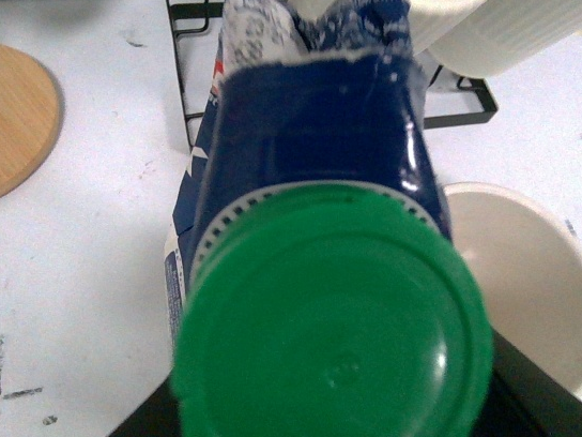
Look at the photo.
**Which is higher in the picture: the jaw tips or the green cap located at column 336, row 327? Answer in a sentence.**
In the picture, the jaw tips appear higher than the green cap located at column 336, row 327.

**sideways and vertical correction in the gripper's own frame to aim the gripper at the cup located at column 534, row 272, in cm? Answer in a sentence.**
The in-plane displacement from the gripper axis to the cup located at column 534, row 272 amounts to 10.7 centimeters right and 6.7 centimeters down.

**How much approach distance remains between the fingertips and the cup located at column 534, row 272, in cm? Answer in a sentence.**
Moving straight along its axis, the tool tip reaches the level of the cup located at column 534, row 272 after 8.2 centimeters.

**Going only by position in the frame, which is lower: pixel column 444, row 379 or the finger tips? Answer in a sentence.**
In the frame, pixel column 444, row 379 appears lower than the finger tips.

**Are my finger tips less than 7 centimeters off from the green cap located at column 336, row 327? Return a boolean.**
True

